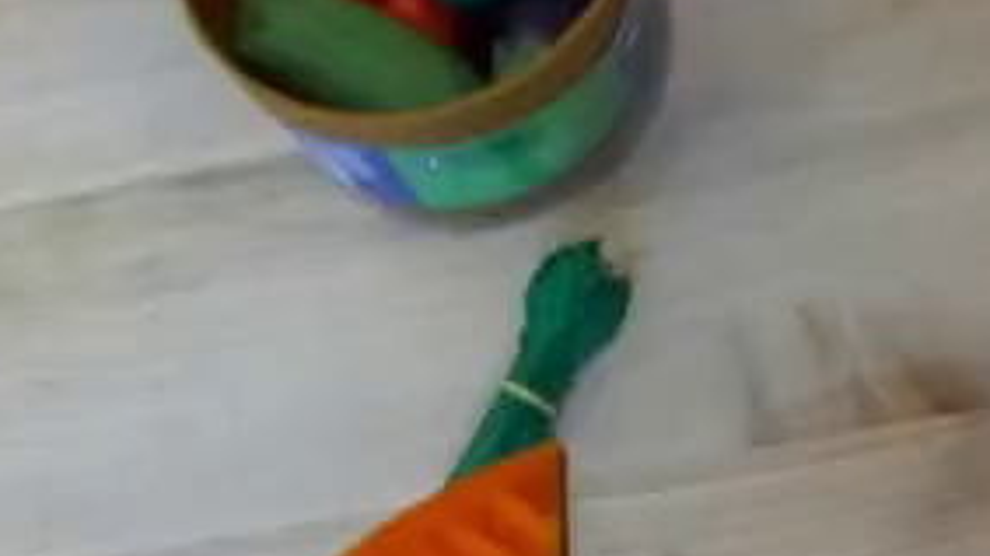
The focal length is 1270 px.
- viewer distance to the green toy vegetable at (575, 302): 400 mm
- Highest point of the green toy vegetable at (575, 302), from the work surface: 31 mm
